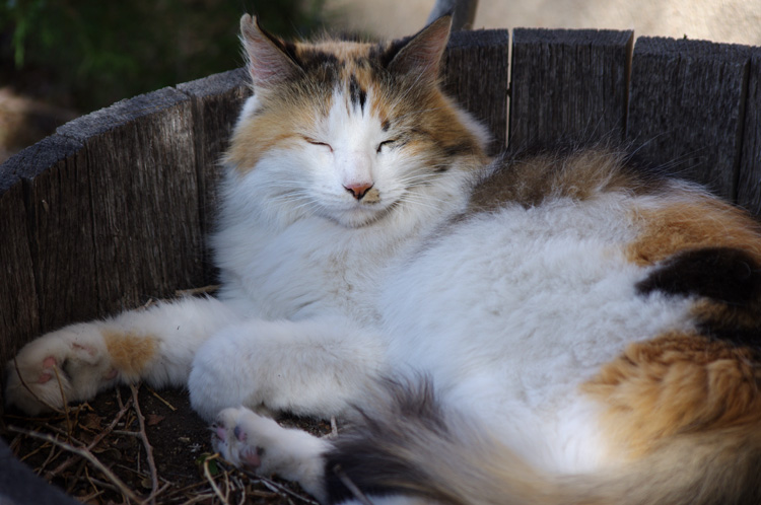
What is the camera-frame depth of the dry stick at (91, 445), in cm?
112.0
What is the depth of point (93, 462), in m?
1.047
